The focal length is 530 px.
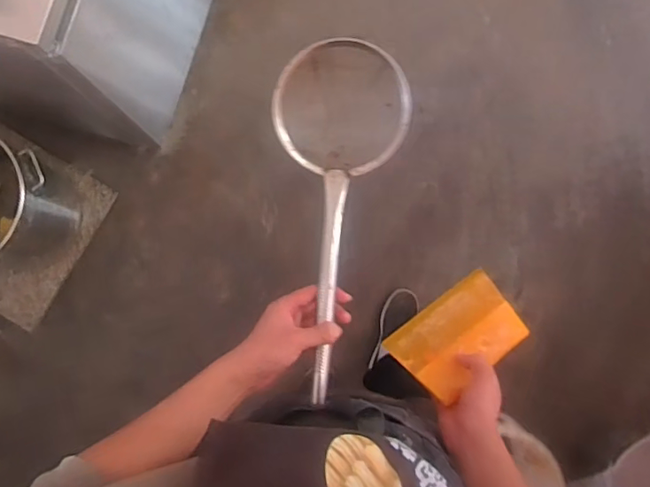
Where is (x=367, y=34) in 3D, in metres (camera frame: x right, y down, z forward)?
(0.134, -0.668, 1.724)

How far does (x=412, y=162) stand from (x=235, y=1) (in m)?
0.763

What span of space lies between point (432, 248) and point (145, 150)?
95.1 centimetres

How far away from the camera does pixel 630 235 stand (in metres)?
1.596

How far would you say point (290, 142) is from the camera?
2.144ft

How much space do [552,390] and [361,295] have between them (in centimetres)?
65.0

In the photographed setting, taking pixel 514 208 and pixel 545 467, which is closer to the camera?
pixel 545 467

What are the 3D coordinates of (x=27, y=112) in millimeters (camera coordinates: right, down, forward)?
(-941, -413, 1670)

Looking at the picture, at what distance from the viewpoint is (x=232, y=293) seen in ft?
5.277

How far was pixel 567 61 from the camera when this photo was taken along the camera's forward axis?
1.659m

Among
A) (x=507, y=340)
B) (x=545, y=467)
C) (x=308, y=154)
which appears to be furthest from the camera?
(x=545, y=467)

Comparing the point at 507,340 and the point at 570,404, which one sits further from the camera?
the point at 570,404

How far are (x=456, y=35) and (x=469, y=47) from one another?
58mm

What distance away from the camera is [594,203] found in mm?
1616

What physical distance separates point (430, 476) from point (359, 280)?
117.6cm

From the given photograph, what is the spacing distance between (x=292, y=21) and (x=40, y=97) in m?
0.827

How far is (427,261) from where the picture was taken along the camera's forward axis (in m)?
1.627

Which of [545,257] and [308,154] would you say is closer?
[308,154]

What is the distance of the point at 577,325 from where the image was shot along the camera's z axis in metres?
1.636

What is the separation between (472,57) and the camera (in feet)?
5.609

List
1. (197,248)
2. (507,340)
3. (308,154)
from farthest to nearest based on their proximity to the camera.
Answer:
(197,248) → (507,340) → (308,154)

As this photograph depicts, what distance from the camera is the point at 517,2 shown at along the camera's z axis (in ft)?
5.678

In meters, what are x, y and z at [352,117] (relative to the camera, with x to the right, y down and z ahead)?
(0.033, -0.154, 0.657)
